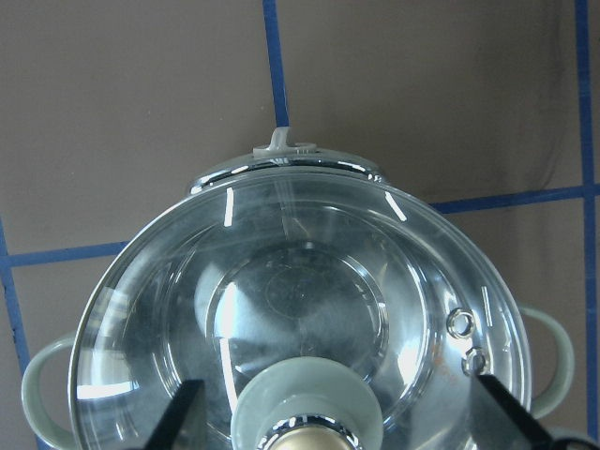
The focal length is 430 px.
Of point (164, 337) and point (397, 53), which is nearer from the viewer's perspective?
point (164, 337)

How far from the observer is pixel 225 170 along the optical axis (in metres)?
0.231

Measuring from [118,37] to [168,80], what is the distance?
48mm

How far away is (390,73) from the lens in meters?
0.339

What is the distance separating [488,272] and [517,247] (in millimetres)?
160

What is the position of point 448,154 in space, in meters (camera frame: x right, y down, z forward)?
(0.115, -0.055, 0.348)

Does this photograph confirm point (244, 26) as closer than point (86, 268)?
Yes

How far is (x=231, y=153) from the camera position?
0.344 m

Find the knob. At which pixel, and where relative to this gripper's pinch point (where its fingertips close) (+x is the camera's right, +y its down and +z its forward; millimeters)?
(309, 434), offset (-9, 23, 9)

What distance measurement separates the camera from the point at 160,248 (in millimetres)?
226

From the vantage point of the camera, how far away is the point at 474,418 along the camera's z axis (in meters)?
0.141

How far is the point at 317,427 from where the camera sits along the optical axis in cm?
17.0

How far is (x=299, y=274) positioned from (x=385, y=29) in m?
0.203

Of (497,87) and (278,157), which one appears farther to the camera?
(497,87)

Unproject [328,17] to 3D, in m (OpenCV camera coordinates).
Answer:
(0.018, -0.157, 0.332)

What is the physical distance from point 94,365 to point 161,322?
1.64 inches

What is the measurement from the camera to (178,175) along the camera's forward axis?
1.134 feet

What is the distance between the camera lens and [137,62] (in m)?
0.333
